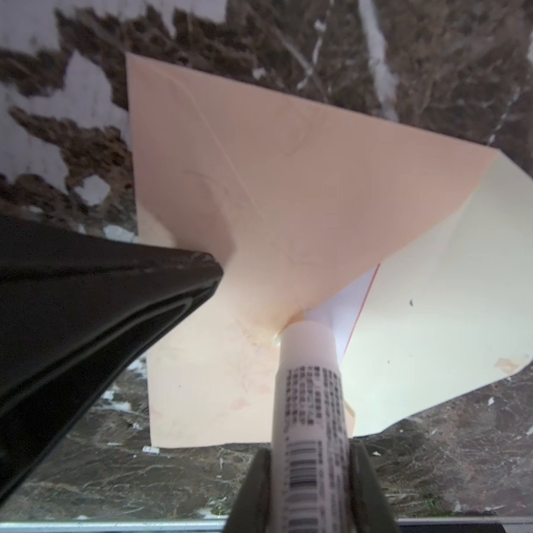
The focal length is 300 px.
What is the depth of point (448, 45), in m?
0.084
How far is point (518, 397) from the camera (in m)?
0.193
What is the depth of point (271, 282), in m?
0.114
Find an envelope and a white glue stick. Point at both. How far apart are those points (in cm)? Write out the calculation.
Envelope: at (307, 189), depth: about 9.8 cm
White glue stick: at (310, 467), depth: about 7.9 cm
Difference in the image plane: about 7.3 cm
Depth difference = 9.8 - 7.9 = 1.9 cm
Distance = sqrt(difference in the image plane^2 + depth difference^2) = sqrt(7.3^2 + 1.9^2) = 7.5 cm
